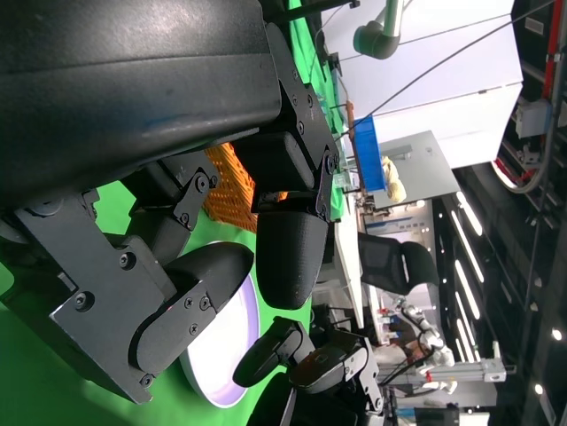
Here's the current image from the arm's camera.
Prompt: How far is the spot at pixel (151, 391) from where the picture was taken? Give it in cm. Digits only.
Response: 33

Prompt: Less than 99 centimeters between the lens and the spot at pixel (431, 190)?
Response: No.

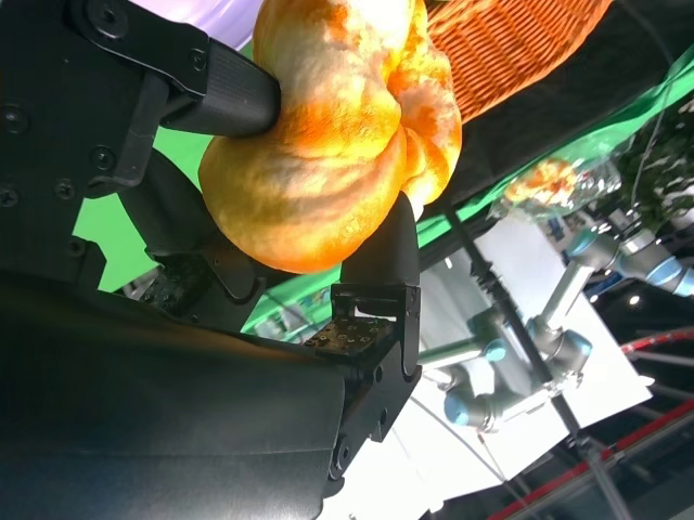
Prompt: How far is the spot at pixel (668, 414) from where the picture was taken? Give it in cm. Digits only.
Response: 389

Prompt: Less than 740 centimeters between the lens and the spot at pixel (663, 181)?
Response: Yes.

